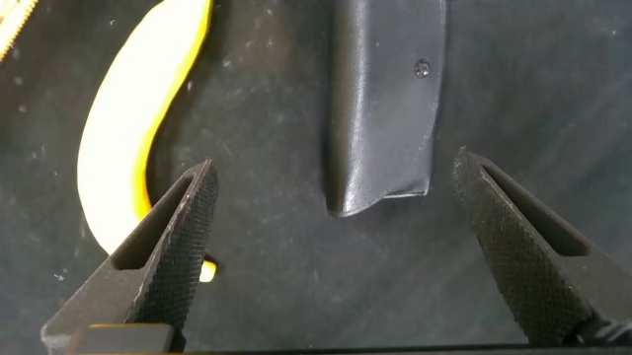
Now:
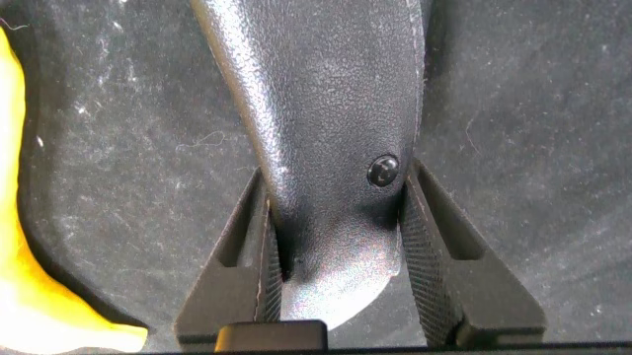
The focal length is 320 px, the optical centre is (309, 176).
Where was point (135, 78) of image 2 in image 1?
[272, 42]
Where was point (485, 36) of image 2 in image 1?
[468, 29]
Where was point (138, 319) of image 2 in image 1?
[210, 258]
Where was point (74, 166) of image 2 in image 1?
[207, 105]
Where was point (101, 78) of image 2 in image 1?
[248, 42]
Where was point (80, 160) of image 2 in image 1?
[213, 100]
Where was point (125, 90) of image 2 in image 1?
[262, 50]
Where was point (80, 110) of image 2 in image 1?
[225, 64]
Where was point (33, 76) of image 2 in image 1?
[205, 39]
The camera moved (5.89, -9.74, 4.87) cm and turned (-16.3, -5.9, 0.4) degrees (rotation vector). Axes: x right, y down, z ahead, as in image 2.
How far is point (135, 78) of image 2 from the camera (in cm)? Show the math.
In image 1: (272, 42)
Lens distortion: small
Without the rotation = (272, 42) rotated by (16.3, 5.9, -0.4) degrees = (300, -81)
Disparity in x = 300 - 135 = 165 px
Pixels from centre = 300 - 309 = -9 px
Depth = (focal length * move right - pixels from centre * move ahead) / disparity = (320 * 5.89 - (-9) * 4.87) / 165 = (1884.8 - (-43.83)) / 165 = 1928.63 / 165 = 11.7 cm
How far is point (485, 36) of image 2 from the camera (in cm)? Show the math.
In image 1: (468, 29)
Lens distortion: small
Without the rotation = (468, 29) rotated by (16.3, 5.9, -0.4) degrees = (550, -120)
Disparity in y = -120 - 36 = -156 px
Pixels from centre = -120 - 176 = -296 px
Depth = (focal length * move down - pixels from centre * move ahead) / disparity = (320 * (-9.74) - (-296) * 4.87) / (-156) = (-3116.8 - (-1441.52)) / (-156) = -1675.28 / (-156) = 10.7 cm
